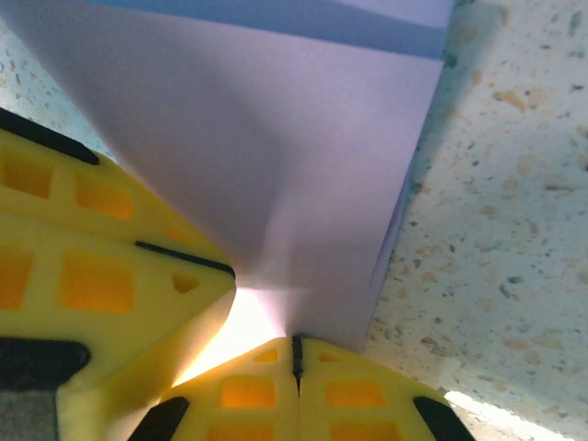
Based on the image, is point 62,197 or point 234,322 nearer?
point 62,197

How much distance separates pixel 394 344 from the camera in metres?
0.080

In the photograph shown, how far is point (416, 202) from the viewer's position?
0.219 feet

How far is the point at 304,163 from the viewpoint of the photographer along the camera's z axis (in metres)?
0.071

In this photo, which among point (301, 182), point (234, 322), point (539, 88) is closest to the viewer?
point (539, 88)

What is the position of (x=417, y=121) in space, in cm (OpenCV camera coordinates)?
(2.1, -1.7, 6.0)

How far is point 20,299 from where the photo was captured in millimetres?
43

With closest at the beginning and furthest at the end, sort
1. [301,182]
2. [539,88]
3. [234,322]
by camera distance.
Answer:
1. [539,88]
2. [301,182]
3. [234,322]

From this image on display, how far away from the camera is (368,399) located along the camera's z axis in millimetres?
70

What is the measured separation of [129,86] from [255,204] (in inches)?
1.59

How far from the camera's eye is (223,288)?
0.222 ft

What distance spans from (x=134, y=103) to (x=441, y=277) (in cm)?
7.7

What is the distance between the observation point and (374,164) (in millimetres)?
66

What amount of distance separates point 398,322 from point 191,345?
0.142 feet

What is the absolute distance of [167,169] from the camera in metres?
0.084

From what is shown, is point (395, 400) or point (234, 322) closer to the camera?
point (395, 400)

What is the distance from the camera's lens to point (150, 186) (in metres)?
0.087

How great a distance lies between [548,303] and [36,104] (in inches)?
5.29

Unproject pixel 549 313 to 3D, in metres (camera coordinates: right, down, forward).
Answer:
(0.046, 0.016, 0.064)

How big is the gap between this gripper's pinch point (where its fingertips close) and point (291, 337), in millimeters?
7

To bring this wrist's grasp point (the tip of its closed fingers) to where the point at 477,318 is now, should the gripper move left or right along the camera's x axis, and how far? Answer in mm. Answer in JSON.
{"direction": "right", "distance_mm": 34}

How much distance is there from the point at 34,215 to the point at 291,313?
57mm

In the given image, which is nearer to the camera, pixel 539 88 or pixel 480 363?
pixel 539 88

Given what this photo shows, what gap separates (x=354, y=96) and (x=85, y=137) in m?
0.077

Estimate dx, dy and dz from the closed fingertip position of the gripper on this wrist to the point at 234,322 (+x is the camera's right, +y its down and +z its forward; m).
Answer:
(-0.018, -0.008, 0.006)

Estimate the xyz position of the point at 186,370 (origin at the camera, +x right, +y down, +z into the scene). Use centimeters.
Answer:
(-2.1, 2.8, 6.9)
